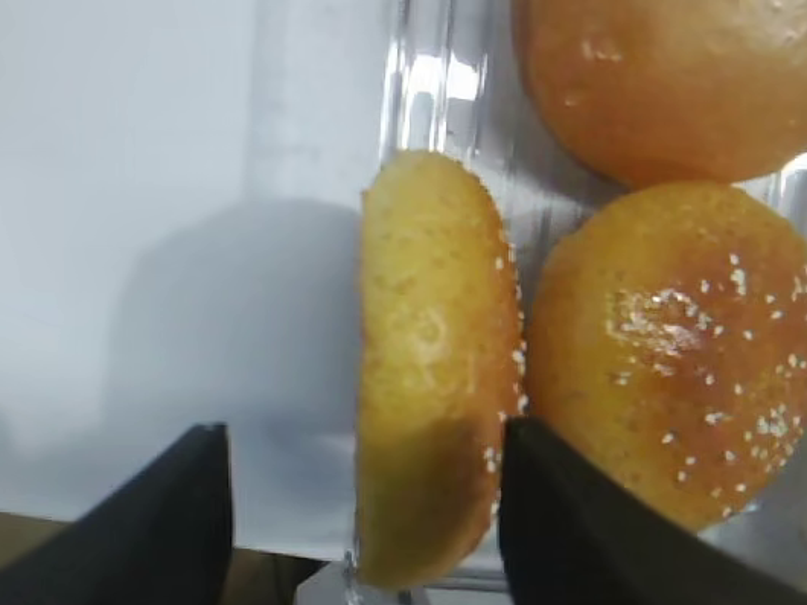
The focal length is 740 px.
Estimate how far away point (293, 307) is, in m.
0.22
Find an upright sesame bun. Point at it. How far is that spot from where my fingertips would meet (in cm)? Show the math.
Where the fingertips would meet: pixel (364, 503), depth ~ 12.1 cm
Upright sesame bun: pixel (436, 368), depth ~ 12.6 cm
Forward = object depth - fingertip depth = 12.6 - 12.1 = 0.5 cm
Right of the fingertips ~ 1.2 cm
Down from the fingertips ~ -2.2 cm
Total distance = sqrt(forward**2 + right**2 + down**2) = sqrt(0.5**2 + 1.2**2 + (-2.2)**2) = 2.6 cm
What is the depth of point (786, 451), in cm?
18.9
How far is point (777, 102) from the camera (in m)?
0.18
